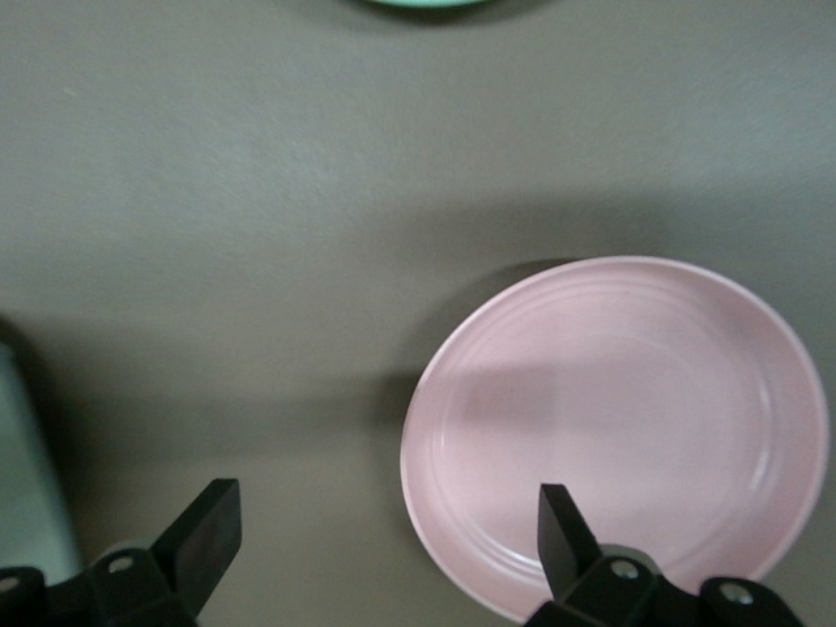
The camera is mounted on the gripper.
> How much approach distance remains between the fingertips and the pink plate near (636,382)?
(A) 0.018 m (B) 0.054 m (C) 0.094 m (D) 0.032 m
(C)
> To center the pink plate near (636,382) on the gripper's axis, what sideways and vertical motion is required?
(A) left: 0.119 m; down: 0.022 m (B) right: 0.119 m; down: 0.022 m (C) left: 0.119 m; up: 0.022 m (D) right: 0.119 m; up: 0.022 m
(D)
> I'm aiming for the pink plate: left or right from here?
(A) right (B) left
(A)
